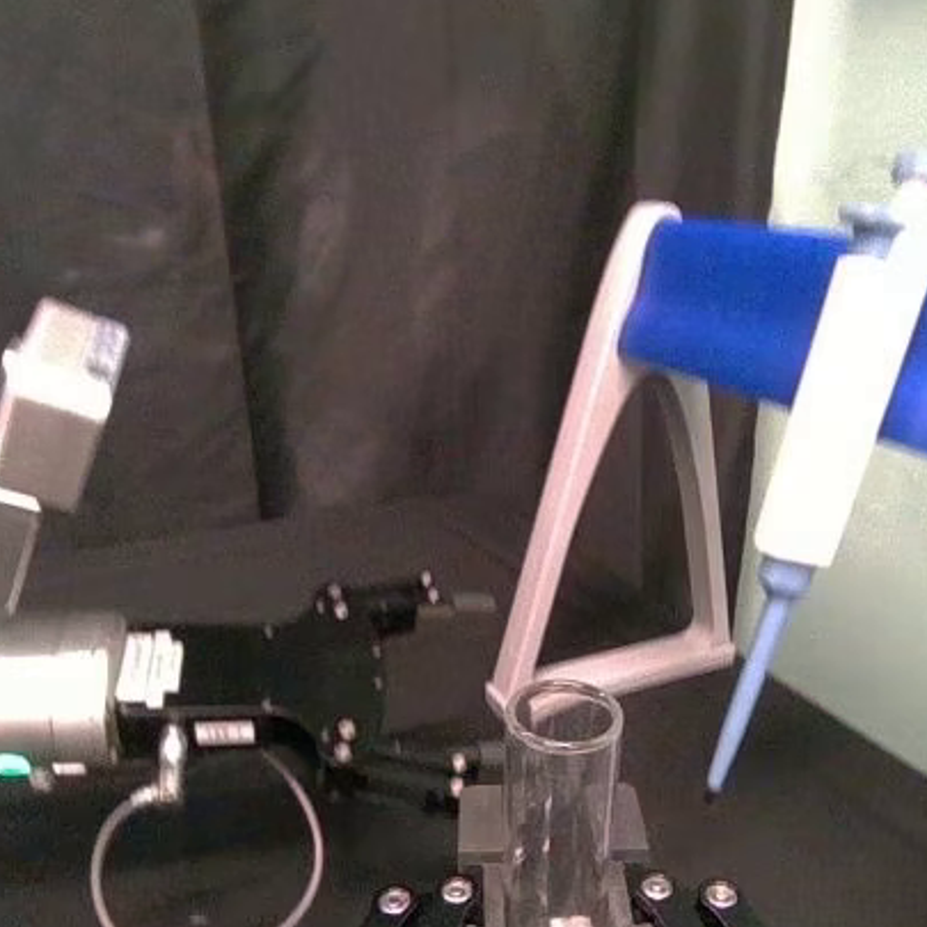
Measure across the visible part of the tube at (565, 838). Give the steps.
Actual size ~ 1.6 cm
Edges: (509, 838), (609, 838)
Size in the image = 609 - 509 = 100 px
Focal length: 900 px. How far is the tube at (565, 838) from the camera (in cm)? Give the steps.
Depth = focal length * actual size / size in the image = 900 * 1.6 / 100 = 14.4 cm
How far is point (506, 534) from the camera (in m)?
0.746
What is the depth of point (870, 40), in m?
0.728
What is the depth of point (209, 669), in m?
0.334
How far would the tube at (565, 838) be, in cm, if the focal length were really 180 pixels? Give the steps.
Depth = focal length * actual size / size in the image = 180 * 1.6 / 100 = 2.9 cm
